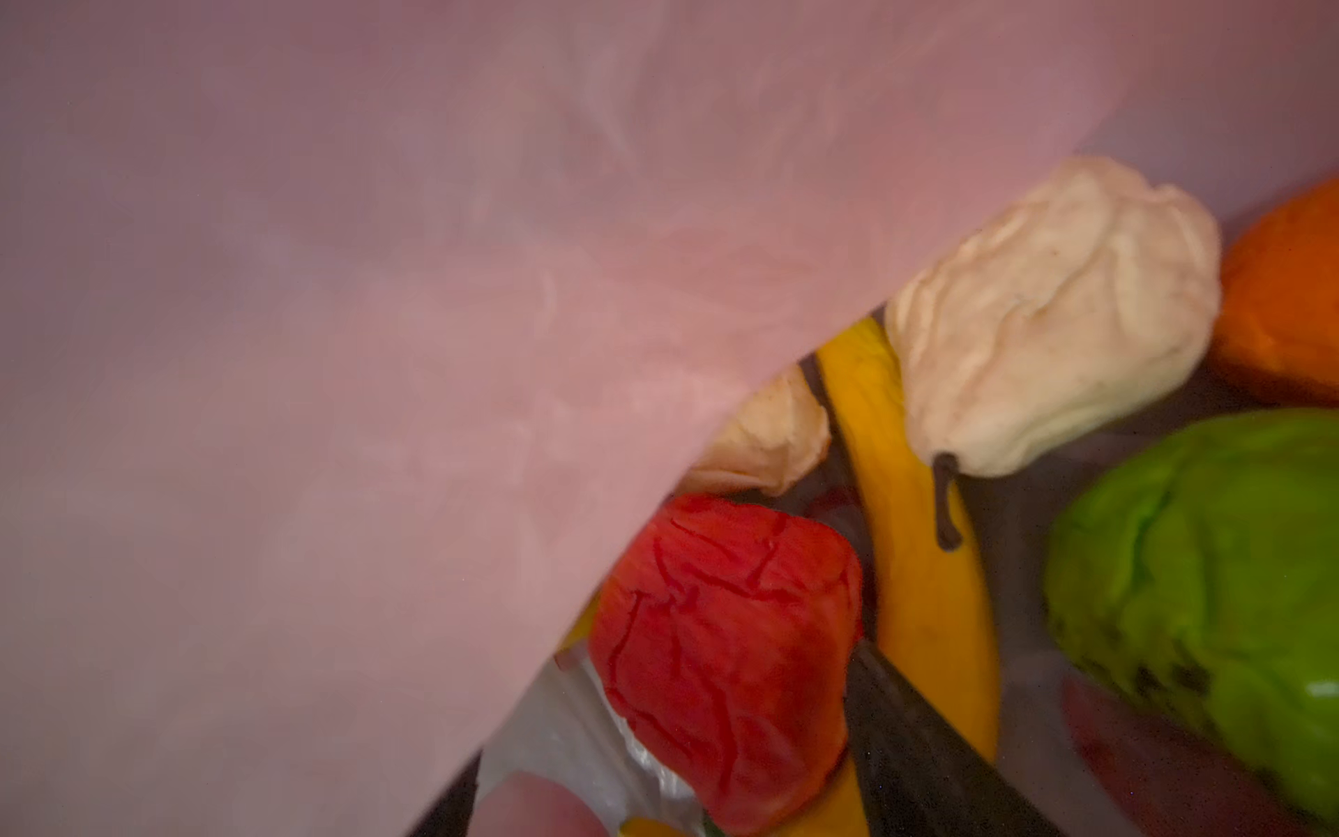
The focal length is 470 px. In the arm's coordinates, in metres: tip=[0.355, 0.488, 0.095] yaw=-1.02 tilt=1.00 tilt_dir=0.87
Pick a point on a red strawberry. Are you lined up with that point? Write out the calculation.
Red strawberry: at (724, 653)
Where the gripper would land if lowered vertically: (695, 672)
Offset right in the picture ≈ 0.007 m
Offset up in the picture ≈ 0.004 m
Picture right, in the arm's axes = (cos(yaw), sin(yaw)) = (cos(-1.02), sin(-1.02)) = (0.523, -0.852)
Picture up, in the arm's axes = (-sin(yaw), cos(yaw)) = (0.852, 0.523)
Move = offset right × picture right + offset up × picture up = 0.007 × (0.523, -0.852) + 0.004 × (0.852, 0.523) = (0.007, -0.004) m
Target = tip + move = (0.355, 0.488) + (0.007, -0.004) = (0.362, 0.484) m
Length of the move = √(0.007² + (-0.004)²) = 0.008 m
Lined up (within 0.02 m)? 0.008 < 0.02, so yes
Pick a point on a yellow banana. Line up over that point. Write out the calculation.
Yellow banana: at (921, 579)
Where the gripper would land if lowered vertically: (695, 672)
Offset right in the picture ≈ 0.052 m
Offset up in the picture ≈ 0.018 m
Picture right, in the arm's axes = (cos(yaw), sin(yaw)) = (cos(-1.02), sin(-1.02)) = (0.523, -0.852)
Picture up, in the arm's axes = (-sin(yaw), cos(yaw)) = (0.852, 0.523)
Move = offset right × picture right + offset up × picture up = 0.052 × (0.523, -0.852) + 0.018 × (0.852, 0.523) = (0.043, -0.035) m
Target = tip + move = (0.355, 0.488) + (0.043, -0.035) = (0.398, 0.453) m
Length of the move = √(0.043² + (-0.035)²) = 0.055 m
Lined up before the move (within 0.02 m)? 0.055 ≥ 0.02, so no
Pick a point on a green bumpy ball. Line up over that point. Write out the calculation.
Green bumpy ball: at (1204, 566)
Where the gripper would land if lowered vertically: (695, 672)
Offset right in the picture ≈ 0.094 m
Offset up in the picture ≈ 0.015 m
Picture right, in the arm's axes = (cos(yaw), sin(yaw)) = (cos(-1.02), sin(-1.02)) = (0.523, -0.852)
Picture up, in the arm's axes = (-sin(yaw), cos(yaw)) = (0.852, 0.523)
Move = offset right × picture right + offset up × picture up = 0.094 × (0.523, -0.852) + 0.015 × (0.852, 0.523) = (0.062, -0.072) m
Target = tip + move = (0.355, 0.488) + (0.062, -0.072) = (0.417, 0.416) m
Length of the move = √(0.062² + (-0.072)²) = 0.095 m
Lined up before the move (within 0.02 m)? 0.095 ≥ 0.02, so no
